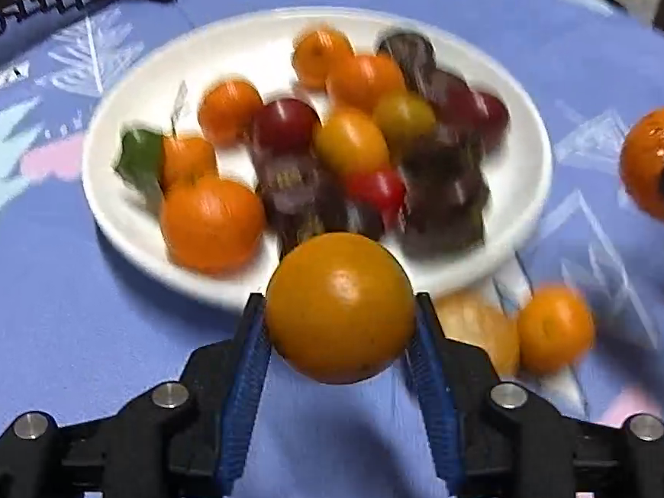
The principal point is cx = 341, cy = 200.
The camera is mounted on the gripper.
Q1. Compute the position of the small mandarin relative to the camera in centimeters. Axis convention: x right, y down, z forward.
A1. 8.3, 5.2, 16.2

